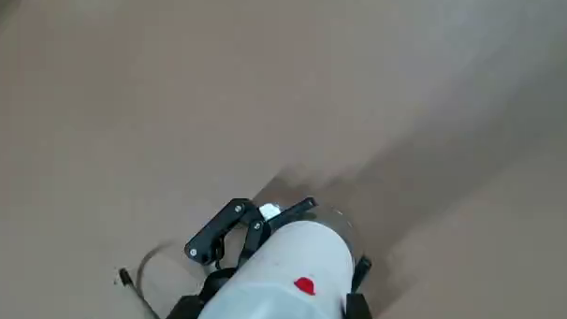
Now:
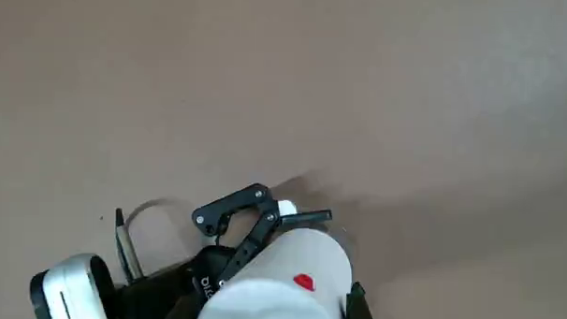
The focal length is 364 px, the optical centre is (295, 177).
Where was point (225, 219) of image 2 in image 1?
[218, 243]
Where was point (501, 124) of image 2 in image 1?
[449, 53]
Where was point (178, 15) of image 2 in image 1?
[110, 68]
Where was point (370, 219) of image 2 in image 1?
[359, 191]
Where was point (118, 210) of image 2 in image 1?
[122, 270]
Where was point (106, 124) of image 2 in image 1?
[84, 195]
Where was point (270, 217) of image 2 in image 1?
[257, 225]
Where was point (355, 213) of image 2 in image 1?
[342, 191]
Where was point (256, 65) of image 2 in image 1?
[198, 86]
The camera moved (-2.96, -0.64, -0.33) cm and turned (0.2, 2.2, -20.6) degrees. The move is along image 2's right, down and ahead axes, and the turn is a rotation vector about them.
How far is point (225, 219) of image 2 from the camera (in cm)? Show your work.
Same point in image 1: (218, 243)
Lens distortion: small
Without the rotation = (218, 243) rotated by (-0.2, -2.2, 20.6) degrees = (185, 211)
Shift in x = 185 - 225 = -40 px
Pixels from centre = 185 - 295 = -110 px
Depth = (focal length · move right - pixels from centre · move ahead) / shift = (364 · (-2.96) - (-110) · (-0.33)) / (-40) = (-1077.44 - 36.3) / (-40) = -1113.74 / (-40) = 27.8 cm
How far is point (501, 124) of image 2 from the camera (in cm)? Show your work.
Same point in image 1: (449, 53)
Lens distortion: small
Without the rotation = (449, 53) rotated by (-0.2, -2.2, 20.6) degrees = (466, 115)
Shift in x = 466 - 501 = -35 px
Pixels from centre = 466 - 295 = 171 px
Depth = (focal length · move right - pixels from centre · move ahead) / shift = (364 · (-2.96) - 171 · (-0.33)) / (-35) = (-1077.44 - (-56.43)) / (-35) = -1021.01 / (-35) = 29.2 cm
